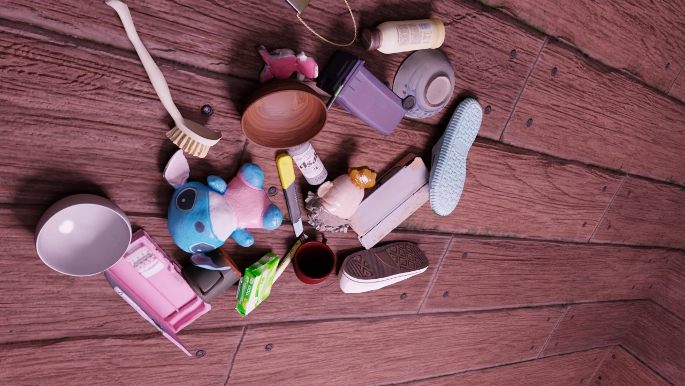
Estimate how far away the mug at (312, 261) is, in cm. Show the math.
Opposite edges: (314, 240), (314, 284)
Actual size parallel to the image plane ~ 9.4 cm
Size in pixels = 284 - 240 = 44 px
Focal length ~ 490 px
Distance = focal length * actual size / size in pixels = 490 * 9.4 / 44 = 104.7 cm
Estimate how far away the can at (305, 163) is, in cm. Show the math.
Opposite edges: (297, 145), (322, 183)
Actual size parallel to the image plane ~ 8.6 cm
Size in pixels = sqrt((322 - 297)**2 + (183 - 145)**2) = 45 px
Distance = focal length * actual size / size in pixels = 490 * 8.6 / 45 = 93.6 cm
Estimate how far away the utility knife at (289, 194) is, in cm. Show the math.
Opposite edges: (282, 153), (299, 236)
Actual size parallel to the image plane ~ 16.9 cm
Size in pixels = sqrt((299 - 282)**2 + (236 - 153)**2) = 85 px
Distance = focal length * actual size / size in pixels = 490 * 16.9 / 85 = 97.4 cm
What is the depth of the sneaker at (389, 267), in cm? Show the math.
Opposite edges: (339, 282), (428, 260)
Actual size parallel to the image plane ~ 22.1 cm
Size in pixels = sqrt((428 - 339)**2 + (282 - 260)**2) = 92 px
Distance = focal length * actual size / size in pixels = 490 * 22.1 / 92 = 117.7 cm
